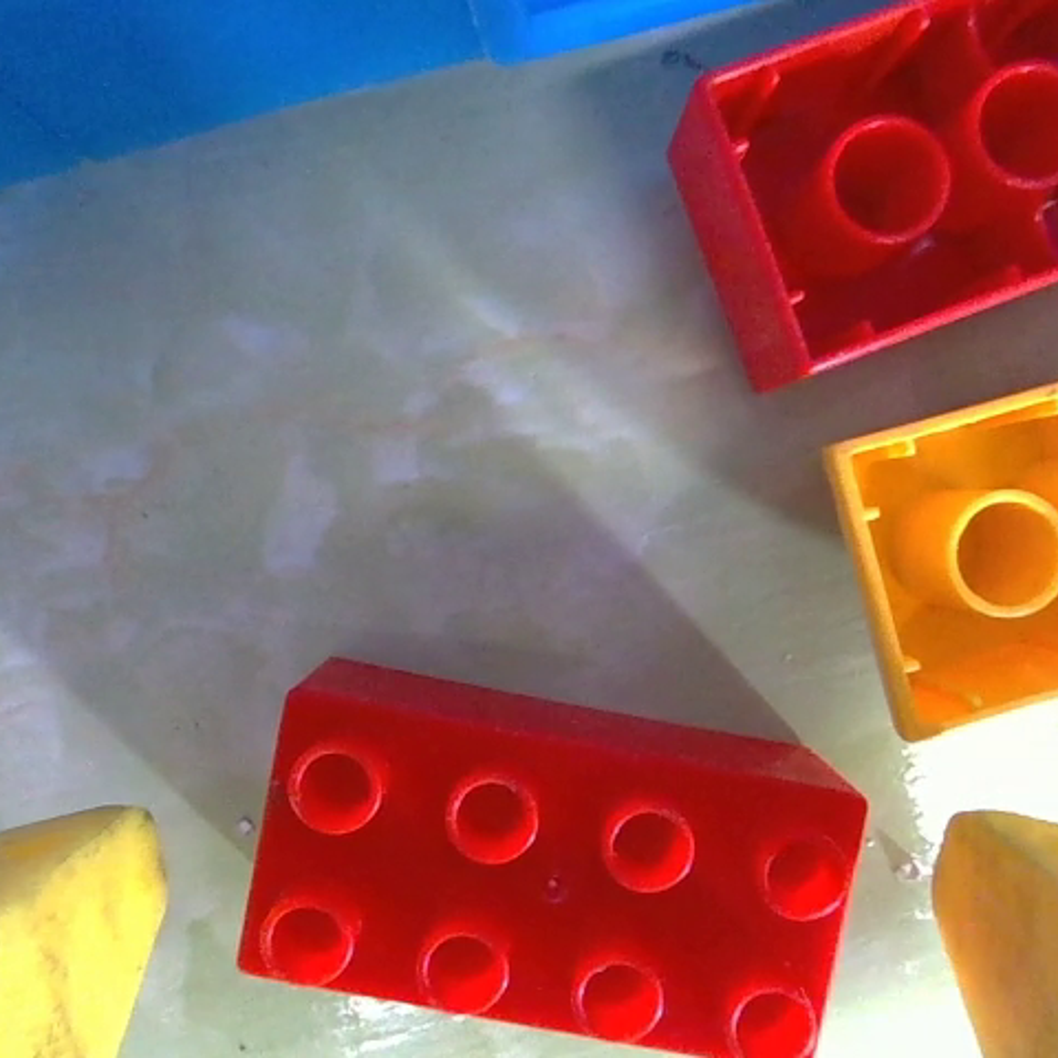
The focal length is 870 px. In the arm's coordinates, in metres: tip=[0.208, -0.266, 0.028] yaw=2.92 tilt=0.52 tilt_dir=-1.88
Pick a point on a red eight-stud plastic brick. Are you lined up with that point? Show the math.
Red eight-stud plastic brick: pixel (554, 880)
Going straight down, the gripper lands at: (545, 799)
Offset right in the image ≈ 0.001 m
Offset up in the image ≈ -0.005 m
Image right, in the arm's axes = (cos(yaw), sin(yaw)) = (cos(2.92), sin(2.92)) = (-0.976, 0.220)
Image up, in the arm's axes = (-sin(yaw), cos(yaw)) = (-0.220, -0.976)
Move = offset right × image right + offset up × image up = 0.001 × (-0.976, 0.220) + (-0.005) × (-0.220, -0.976) = (0.000, 0.005) m
New position = tip + move = (0.208, -0.266) + (0.000, 0.005) = (0.208, -0.261) m
Length of the move = √(0.000² + 0.005²) = 0.005 m
Lined up (within 0.02 m)? 0.005 < 0.02, so yes
